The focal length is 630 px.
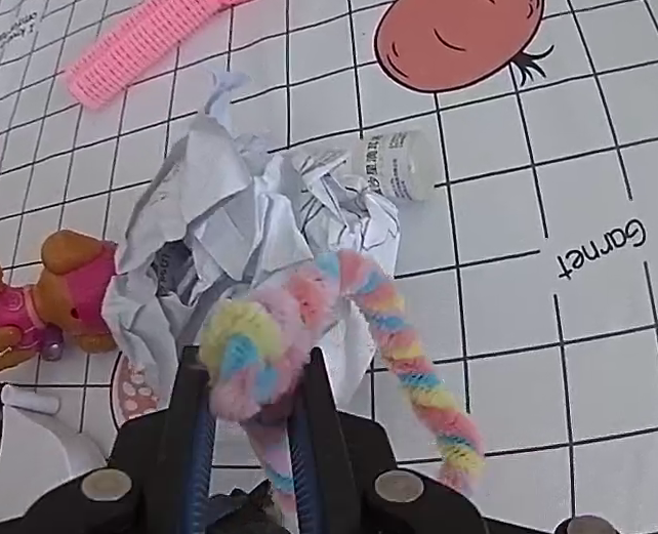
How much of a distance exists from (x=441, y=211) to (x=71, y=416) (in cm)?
16.1

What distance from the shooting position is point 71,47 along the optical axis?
1.052 feet

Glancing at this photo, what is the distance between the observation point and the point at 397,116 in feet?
0.729

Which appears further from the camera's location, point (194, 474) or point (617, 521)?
point (617, 521)

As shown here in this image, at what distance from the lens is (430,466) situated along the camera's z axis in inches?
6.94

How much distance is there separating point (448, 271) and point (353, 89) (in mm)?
83

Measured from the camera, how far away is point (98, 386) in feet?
0.759

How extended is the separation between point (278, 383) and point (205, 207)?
5.8 centimetres

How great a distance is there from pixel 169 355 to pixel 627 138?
0.154m

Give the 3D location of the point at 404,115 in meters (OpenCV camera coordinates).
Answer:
(0.028, -0.054, 0.221)

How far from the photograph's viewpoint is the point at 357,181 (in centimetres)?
18.0

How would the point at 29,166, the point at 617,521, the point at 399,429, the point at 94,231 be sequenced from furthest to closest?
the point at 29,166, the point at 94,231, the point at 399,429, the point at 617,521

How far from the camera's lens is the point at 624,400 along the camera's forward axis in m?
0.162

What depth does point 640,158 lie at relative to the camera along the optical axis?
0.596 ft

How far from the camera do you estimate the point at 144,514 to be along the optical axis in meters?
0.078

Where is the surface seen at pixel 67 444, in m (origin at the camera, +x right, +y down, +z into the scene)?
(-0.090, 0.065, 0.203)

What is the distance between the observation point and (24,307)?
210 mm

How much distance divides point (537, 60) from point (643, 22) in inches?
1.74

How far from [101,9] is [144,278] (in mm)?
230

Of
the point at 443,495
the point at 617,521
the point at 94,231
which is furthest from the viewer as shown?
the point at 94,231

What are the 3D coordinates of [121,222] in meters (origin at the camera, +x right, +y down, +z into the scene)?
(-0.088, -0.018, 0.256)

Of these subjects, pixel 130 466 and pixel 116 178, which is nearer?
pixel 130 466

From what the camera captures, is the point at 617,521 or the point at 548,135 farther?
the point at 548,135
